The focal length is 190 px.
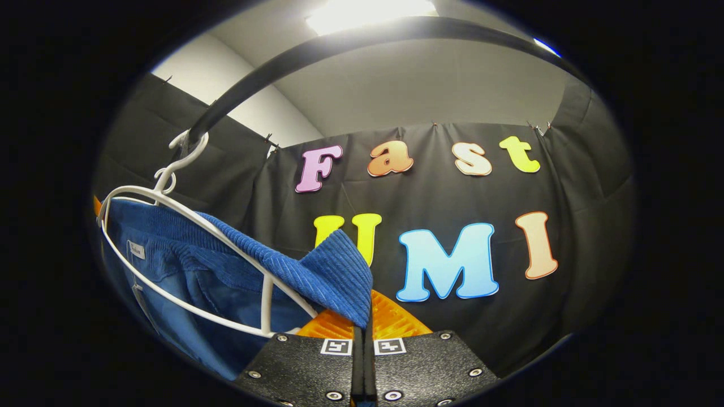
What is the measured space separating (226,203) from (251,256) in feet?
3.31

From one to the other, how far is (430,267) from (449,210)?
233 millimetres

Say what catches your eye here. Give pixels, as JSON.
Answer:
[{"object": "rail", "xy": [350, 42]}]

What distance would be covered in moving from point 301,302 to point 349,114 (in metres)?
2.52

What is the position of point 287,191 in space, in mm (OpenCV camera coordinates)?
(-406, -101, 905)

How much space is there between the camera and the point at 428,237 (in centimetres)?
55.8

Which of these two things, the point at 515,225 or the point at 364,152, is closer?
the point at 515,225

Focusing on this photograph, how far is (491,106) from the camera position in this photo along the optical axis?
1.43 meters

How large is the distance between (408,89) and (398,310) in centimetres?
221.1

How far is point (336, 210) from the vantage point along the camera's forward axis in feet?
2.50

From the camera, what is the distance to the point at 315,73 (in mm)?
1444

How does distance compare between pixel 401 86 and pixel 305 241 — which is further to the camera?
pixel 401 86

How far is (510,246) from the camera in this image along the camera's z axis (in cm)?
44.1

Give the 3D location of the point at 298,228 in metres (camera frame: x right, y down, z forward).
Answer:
(-0.301, 0.105, 0.794)

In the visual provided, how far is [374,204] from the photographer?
2.336ft

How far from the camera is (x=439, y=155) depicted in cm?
69.8

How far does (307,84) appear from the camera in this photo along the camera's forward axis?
1606mm
